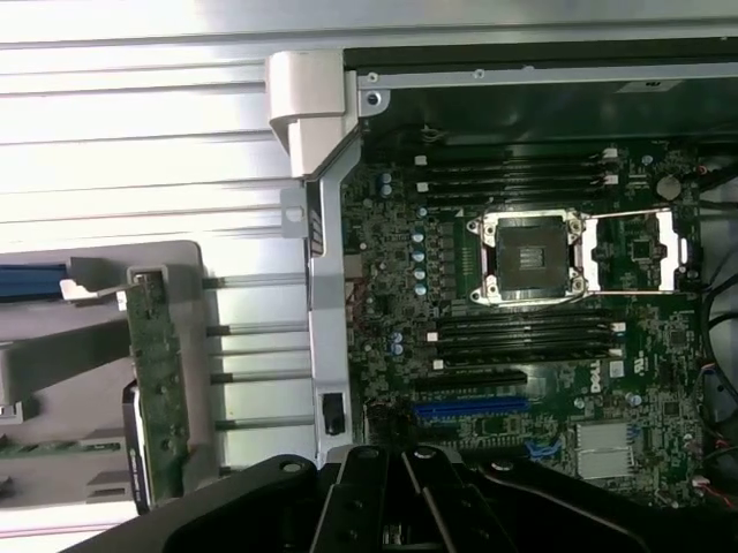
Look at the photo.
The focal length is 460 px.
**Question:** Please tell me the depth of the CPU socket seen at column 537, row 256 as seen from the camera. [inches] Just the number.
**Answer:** 14.2

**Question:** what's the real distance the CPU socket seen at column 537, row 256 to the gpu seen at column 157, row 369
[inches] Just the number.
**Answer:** 11.7

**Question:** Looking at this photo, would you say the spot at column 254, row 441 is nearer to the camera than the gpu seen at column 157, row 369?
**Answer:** no

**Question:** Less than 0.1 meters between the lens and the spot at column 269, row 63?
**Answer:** no

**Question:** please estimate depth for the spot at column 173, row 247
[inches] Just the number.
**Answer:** 14.5

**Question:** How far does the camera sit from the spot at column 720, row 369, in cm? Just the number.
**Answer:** 36.1

